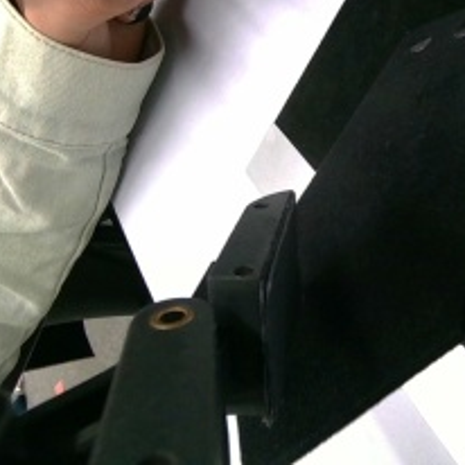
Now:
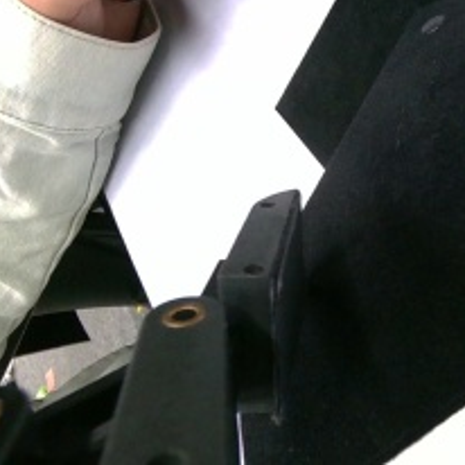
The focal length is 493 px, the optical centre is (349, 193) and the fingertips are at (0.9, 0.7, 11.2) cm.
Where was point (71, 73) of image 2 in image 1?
[80, 92]
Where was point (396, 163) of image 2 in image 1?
[385, 159]
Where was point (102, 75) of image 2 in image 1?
[109, 94]
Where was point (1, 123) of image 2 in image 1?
[15, 140]
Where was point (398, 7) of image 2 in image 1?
[389, 30]
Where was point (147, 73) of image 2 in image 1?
[152, 91]
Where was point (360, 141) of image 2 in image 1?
[352, 142]
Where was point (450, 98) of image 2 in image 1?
[435, 104]
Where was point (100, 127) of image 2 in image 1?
[108, 143]
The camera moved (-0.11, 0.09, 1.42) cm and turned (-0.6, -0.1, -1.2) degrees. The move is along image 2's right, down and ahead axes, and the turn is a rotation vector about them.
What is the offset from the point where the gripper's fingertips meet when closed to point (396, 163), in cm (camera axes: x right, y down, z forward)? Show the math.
Same point in image 1: (385, 159)
Lens distortion: small
With the camera's turn undone = (385, 159) rotated by (0.6, 0.1, 1.2) degrees = (387, 155)
Parallax in x = 387 - 396 = -9 px, too small to triangulate
Estimated depth: about 11.0 cm
Right of the camera = (x - centre x) * depth / focal length = (396 - 349) * 11.0 / 493 = 1.0 cm
Down from the camera = (y - centre y) * depth / focal length = (163 - 193) * 11.0 / 493 = -0.7 cm
From the fingertips = (right, down, depth) - fingertips = (1.0, -0.7, 11.0) - (0.9, 0.7, 11.2) = (0.1, -1.4, -0.2) cm
Between the fingers? maybe
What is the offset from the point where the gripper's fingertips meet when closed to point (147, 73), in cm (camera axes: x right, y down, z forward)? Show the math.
Same point in image 1: (152, 91)
Lens distortion: small
With the camera's turn undone = (152, 91) rotated by (0.6, 0.1, 1.2) degrees = (155, 82)
Parallax in y = 82 - 73 = 9 px, too small to triangulate
Estimated depth: about 29.5 cm
Right of the camera = (x - centre x) * depth / focal length = (147 - 349) * 29.5 / 493 = -12.1 cm
Down from the camera = (y - centre y) * depth / focal length = (73 - 193) * 29.5 / 493 = -7.2 cm
From the fingertips = (right, down, depth) - fingertips = (-12.1, -7.2, 29.5) - (0.9, 0.7, 11.2) = (-13.0, -7.9, 18.3) cm
Between the fingers? no
